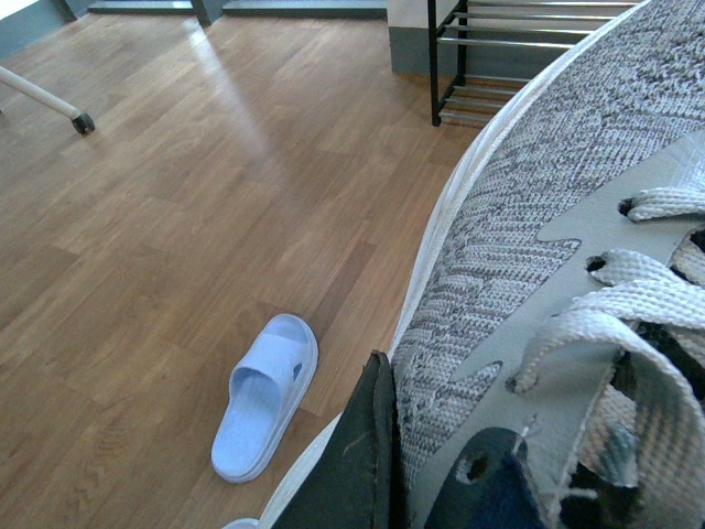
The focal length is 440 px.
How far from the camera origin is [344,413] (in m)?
0.073

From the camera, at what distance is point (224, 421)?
0.608 metres

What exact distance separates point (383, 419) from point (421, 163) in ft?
2.804

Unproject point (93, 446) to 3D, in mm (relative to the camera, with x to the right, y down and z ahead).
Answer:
(-368, 250, 619)

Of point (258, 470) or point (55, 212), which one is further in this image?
point (55, 212)

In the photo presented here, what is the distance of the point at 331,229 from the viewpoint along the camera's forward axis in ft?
2.642

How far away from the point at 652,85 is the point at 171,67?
1.699 m

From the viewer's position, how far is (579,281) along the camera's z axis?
0.072 meters

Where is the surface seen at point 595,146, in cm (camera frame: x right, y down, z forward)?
(5.1, -2.6, 9.1)

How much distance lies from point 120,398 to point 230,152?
0.618 metres

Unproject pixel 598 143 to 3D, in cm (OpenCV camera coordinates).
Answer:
(5.2, -2.7, 9.1)

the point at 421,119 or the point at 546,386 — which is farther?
the point at 421,119

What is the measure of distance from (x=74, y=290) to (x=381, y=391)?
3.078 feet

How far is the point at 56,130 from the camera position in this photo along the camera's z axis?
1346 millimetres

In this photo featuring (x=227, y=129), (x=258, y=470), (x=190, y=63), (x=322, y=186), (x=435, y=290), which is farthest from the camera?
(x=190, y=63)

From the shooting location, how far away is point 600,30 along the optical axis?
0.122 meters

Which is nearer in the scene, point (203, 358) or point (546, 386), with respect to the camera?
point (546, 386)

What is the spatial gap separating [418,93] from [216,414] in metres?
0.855

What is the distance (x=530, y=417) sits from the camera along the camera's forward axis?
0.063 m

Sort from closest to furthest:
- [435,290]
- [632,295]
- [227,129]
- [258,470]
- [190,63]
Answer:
[632,295]
[435,290]
[258,470]
[227,129]
[190,63]

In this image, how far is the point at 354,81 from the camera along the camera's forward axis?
1.169 metres

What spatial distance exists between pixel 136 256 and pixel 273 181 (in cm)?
31.6

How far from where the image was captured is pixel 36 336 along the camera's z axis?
781 millimetres
